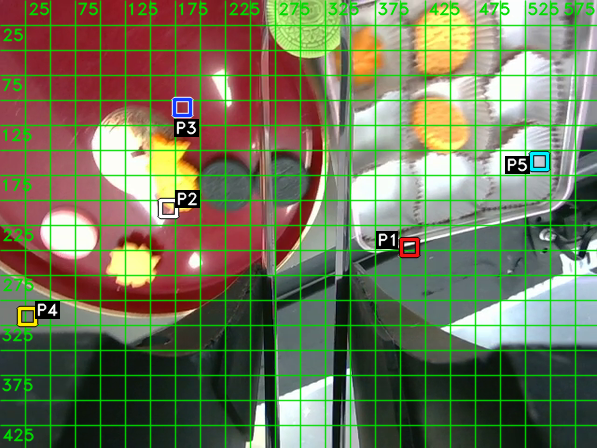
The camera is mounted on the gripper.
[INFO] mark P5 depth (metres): 0.316
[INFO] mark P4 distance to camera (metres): 0.358
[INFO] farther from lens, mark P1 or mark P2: mark P1
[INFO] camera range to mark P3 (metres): 0.287
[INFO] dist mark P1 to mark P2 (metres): 0.236
